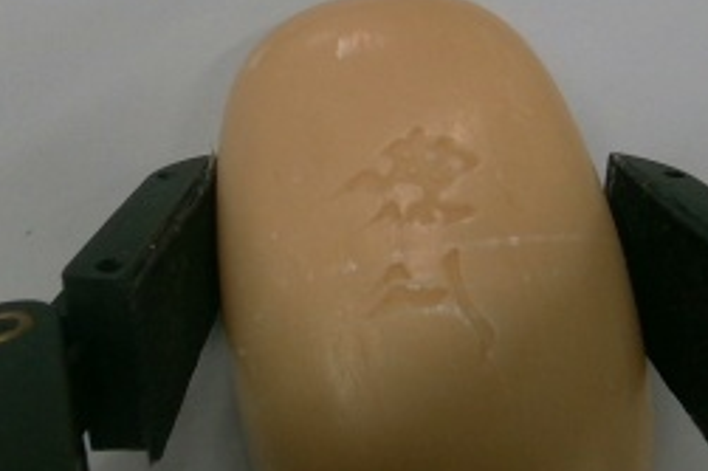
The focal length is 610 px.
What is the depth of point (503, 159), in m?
0.075
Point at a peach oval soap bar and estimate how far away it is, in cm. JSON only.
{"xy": [427, 294], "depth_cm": 6.7}
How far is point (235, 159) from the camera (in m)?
0.082
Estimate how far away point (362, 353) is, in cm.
6.5
